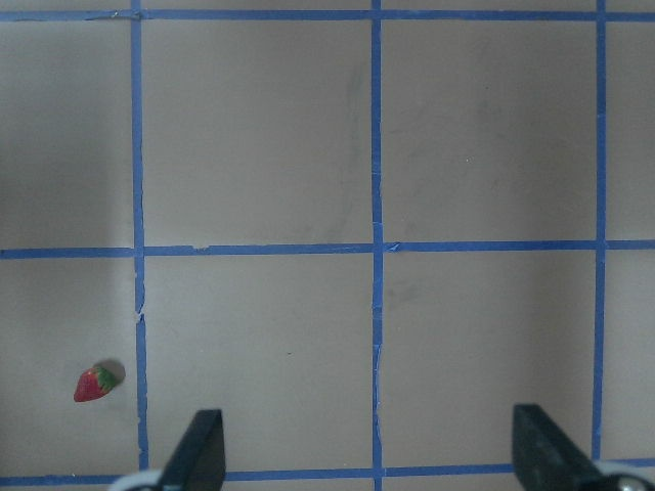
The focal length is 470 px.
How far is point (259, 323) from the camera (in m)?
0.492
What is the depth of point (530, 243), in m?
0.500
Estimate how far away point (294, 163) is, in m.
0.487
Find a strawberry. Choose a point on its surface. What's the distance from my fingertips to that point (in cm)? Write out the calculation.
Where the fingertips would meet: at (364, 418), depth: about 16.0 cm
Strawberry: at (96, 381), depth: about 46.8 cm
Ahead = object depth - fingertip depth = 46.8 - 16.0 = 30.8 cm
Right of the fingertips: about -24.2 cm
Down from the fingertips: about 7.4 cm
Total distance = sqrt(ahead^2 + right^2 + down^2) = sqrt(30.8^2 + (-24.2)^2 + 7.4^2) = 39.9 cm
